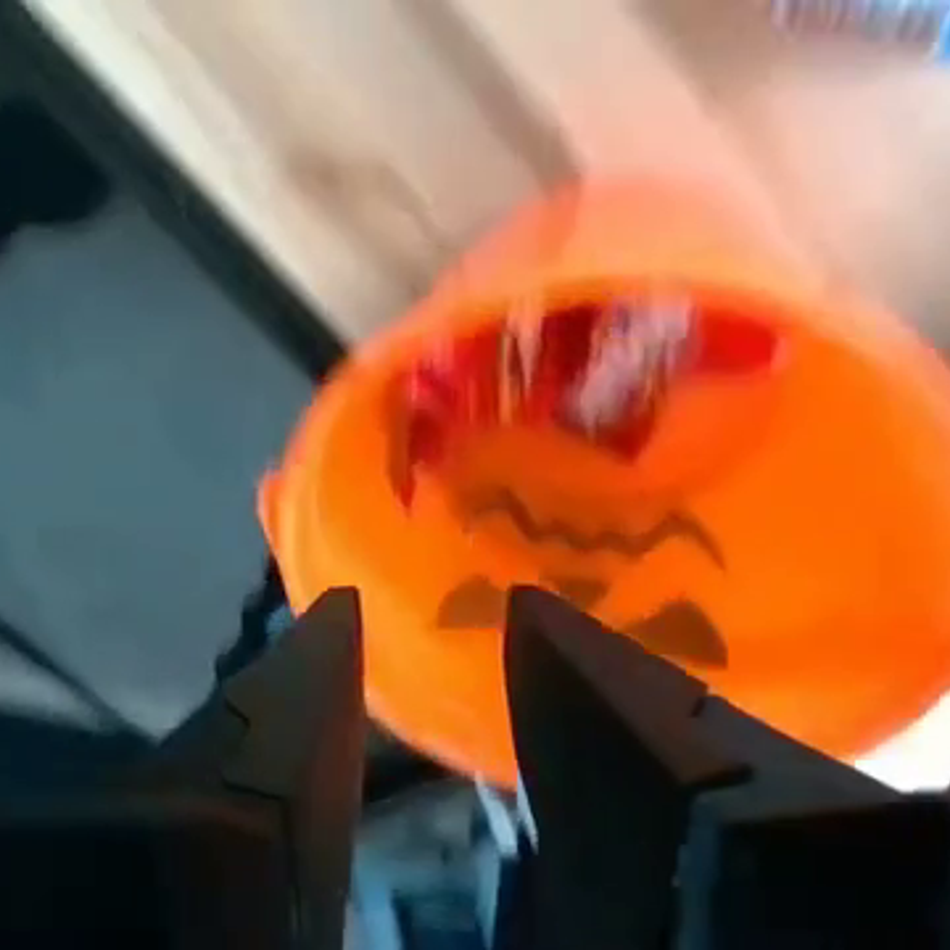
Q1. how far ahead along the gripper direction is the orange bowl at (663, 502)
(in inches) Just the number.
A1. 6.1

Q2. Is the gripper's aim off the red candy at (576, 370) by no more than 1.2 inches?
A2. No.

Q3. Please tell me the depth of the red candy at (576, 370) as seen from the camera. (in inches) Just the number.
A3. 10.5

Q4. How far sideways must you move the gripper to be aligned with the orange bowl at (663, 502), in inches? Just the number. Count right as positive.
A4. +3.3

